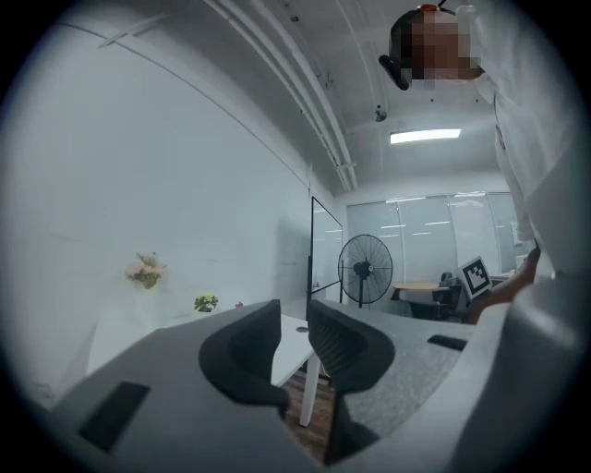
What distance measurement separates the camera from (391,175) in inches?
110.68

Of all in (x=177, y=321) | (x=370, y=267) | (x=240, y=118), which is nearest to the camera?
(x=177, y=321)

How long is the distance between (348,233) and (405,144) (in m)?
2.545

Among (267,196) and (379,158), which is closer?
(267,196)

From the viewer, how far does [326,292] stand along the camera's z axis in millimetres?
2474

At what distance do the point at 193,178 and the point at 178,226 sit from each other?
0.967 ft

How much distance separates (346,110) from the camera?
2101 mm

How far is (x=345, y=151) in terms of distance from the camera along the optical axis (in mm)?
2039

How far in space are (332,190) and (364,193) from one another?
2.645 feet

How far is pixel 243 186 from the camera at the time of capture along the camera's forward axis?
3.334 ft

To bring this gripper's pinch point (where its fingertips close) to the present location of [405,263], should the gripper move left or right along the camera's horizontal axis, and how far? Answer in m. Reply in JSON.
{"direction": "right", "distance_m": 2.207}

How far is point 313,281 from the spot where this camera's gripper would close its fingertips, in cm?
117.3

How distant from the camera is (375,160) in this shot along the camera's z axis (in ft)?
9.984

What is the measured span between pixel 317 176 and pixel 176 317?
274.3 cm

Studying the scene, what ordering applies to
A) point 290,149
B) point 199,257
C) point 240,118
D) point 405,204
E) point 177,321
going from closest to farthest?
point 177,321 → point 199,257 → point 240,118 → point 290,149 → point 405,204

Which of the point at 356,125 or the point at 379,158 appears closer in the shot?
the point at 356,125

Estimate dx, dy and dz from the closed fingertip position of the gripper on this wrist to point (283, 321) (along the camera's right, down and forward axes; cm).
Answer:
(-7.0, 44.7, 59.4)

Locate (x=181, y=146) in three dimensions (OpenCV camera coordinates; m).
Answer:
(-0.654, -0.501, 0.599)

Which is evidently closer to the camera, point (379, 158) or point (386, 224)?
point (386, 224)

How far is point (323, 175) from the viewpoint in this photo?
291.3cm

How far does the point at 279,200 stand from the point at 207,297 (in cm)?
108.9

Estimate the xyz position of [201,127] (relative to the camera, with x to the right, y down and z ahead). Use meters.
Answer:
(-0.615, -0.698, 0.695)

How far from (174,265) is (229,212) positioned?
0.477m

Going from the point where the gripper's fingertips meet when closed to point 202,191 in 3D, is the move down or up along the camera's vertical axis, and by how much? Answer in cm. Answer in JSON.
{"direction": "up", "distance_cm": 29.7}

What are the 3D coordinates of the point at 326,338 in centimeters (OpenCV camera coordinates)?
(2.3, 7.5, 8.2)

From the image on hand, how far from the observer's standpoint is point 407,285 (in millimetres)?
1974

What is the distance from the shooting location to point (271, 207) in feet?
4.271
